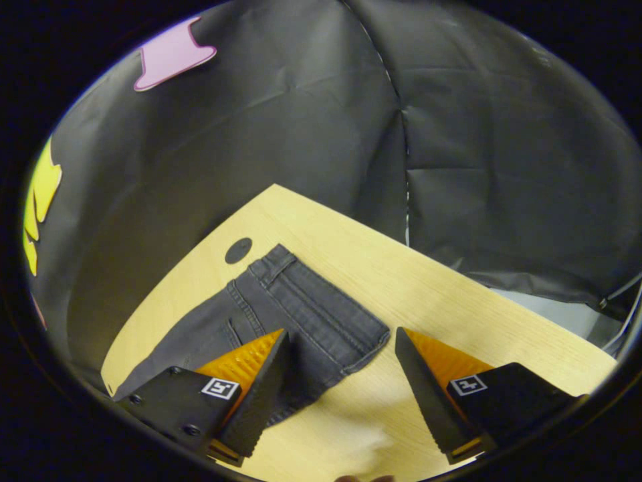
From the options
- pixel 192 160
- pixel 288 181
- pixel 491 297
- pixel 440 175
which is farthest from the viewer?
pixel 440 175

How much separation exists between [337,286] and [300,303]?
3.7cm

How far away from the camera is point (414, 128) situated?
481 mm

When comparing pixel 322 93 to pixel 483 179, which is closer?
pixel 322 93

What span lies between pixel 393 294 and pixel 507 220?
0.66 m

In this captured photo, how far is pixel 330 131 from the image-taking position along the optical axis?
0.42 m

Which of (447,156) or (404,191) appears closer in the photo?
(447,156)

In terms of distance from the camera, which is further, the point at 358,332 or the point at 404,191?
the point at 404,191

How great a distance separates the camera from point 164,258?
360 mm

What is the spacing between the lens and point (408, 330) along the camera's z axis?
122 mm

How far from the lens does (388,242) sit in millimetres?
197

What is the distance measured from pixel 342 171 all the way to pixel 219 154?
0.28m

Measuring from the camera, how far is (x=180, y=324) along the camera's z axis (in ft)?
0.74

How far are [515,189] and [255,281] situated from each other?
0.70m

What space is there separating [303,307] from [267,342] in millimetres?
58

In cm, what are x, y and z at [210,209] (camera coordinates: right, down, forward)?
(-22.5, -7.2, 39.1)

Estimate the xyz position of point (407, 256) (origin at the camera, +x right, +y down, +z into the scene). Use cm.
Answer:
(7.6, 1.5, 17.6)

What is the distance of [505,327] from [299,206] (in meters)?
0.30

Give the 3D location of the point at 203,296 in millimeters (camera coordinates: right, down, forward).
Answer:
(-166, 86, 257)

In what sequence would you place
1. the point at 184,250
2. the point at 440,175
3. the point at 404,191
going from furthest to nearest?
the point at 404,191
the point at 440,175
the point at 184,250

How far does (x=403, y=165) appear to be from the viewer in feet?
1.89

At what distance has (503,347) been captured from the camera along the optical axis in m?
0.08

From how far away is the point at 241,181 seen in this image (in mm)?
405
